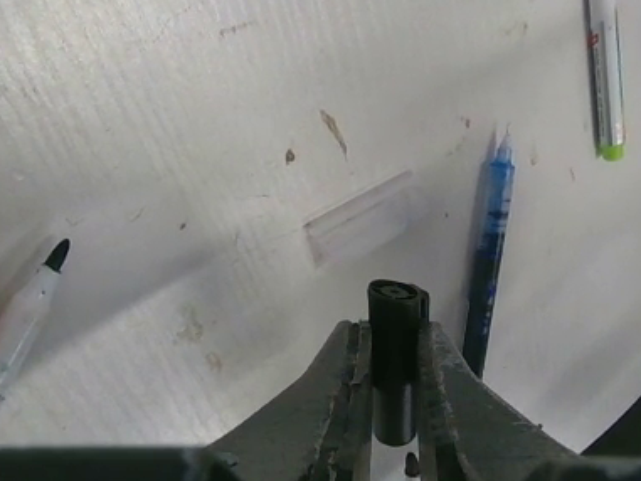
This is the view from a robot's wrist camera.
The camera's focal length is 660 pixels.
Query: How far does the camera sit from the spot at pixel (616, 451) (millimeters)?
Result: 182 mm
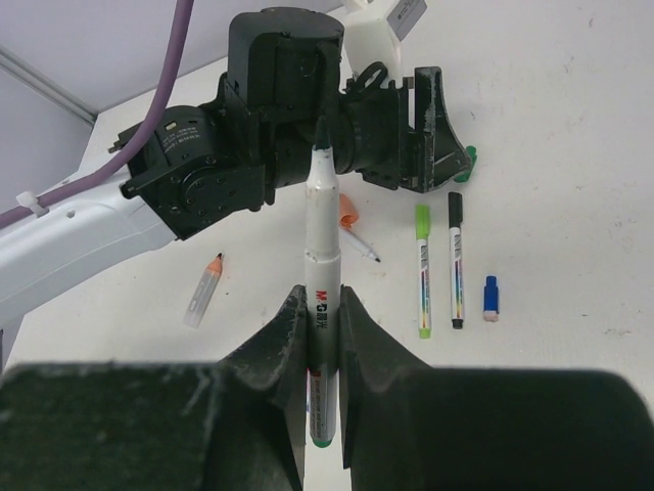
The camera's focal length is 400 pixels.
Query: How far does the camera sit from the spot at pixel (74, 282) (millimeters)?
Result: 269 mm
